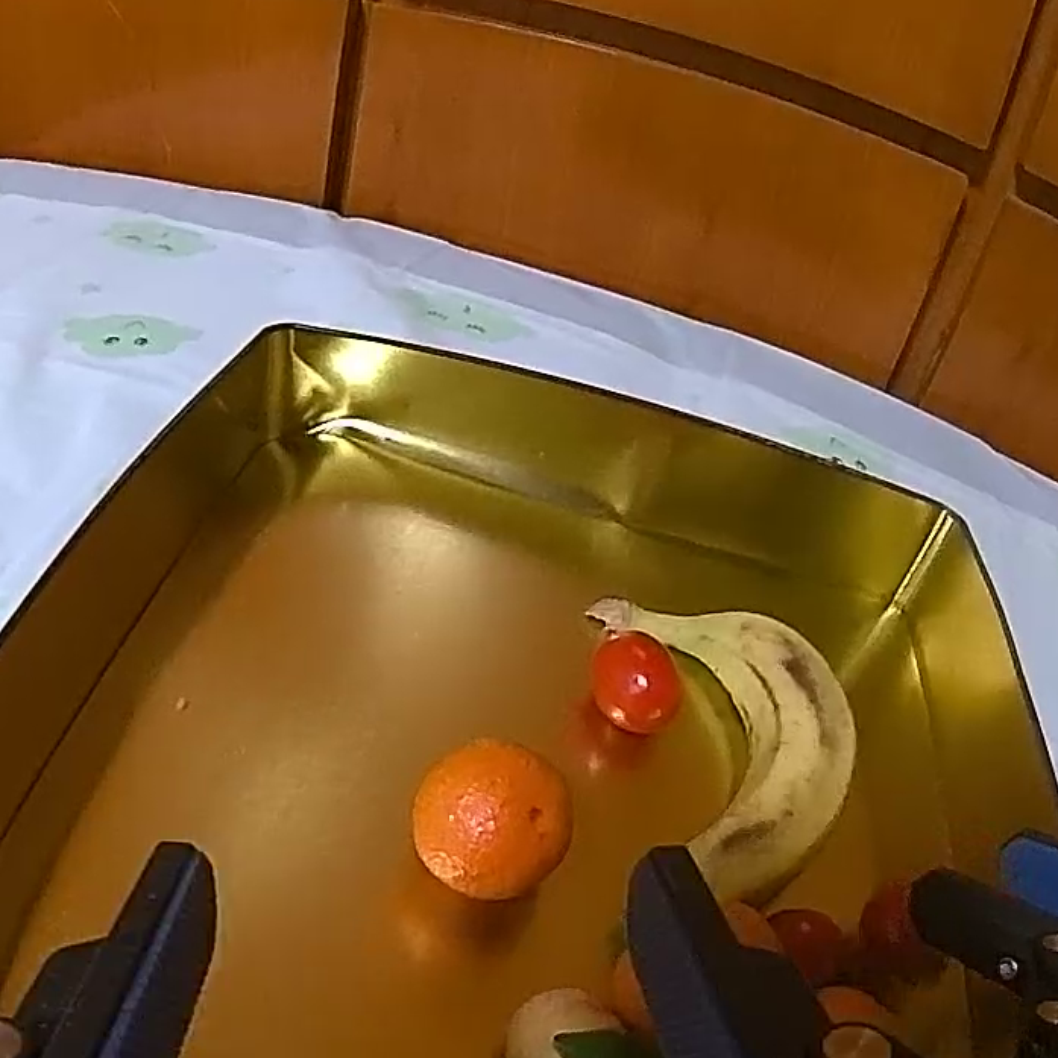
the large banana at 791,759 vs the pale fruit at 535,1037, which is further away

large banana

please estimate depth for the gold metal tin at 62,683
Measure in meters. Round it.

0.24

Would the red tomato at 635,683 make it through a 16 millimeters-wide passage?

no

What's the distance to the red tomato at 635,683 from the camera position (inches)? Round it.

10

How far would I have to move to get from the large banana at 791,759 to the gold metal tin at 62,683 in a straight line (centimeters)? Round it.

20

